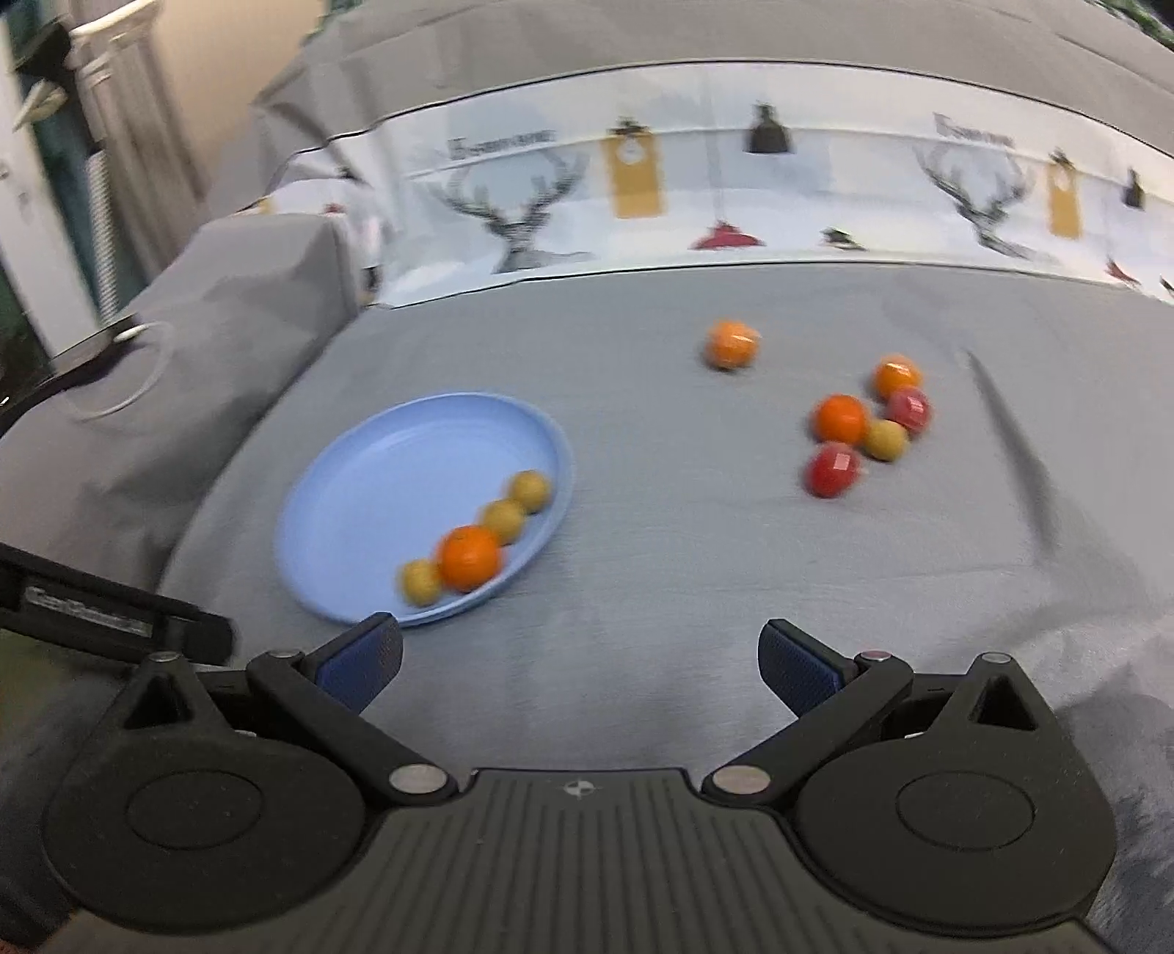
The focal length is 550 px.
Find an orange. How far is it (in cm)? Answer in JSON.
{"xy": [470, 555], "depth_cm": 28.8}
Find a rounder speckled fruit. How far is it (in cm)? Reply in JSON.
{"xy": [886, 442], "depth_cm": 31.4}
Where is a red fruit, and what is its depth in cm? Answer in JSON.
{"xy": [833, 468], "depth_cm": 30.0}
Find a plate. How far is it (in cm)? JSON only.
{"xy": [417, 472], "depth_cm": 37.3}
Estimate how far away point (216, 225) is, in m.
0.459
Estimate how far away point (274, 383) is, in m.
0.442
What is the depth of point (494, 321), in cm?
52.8
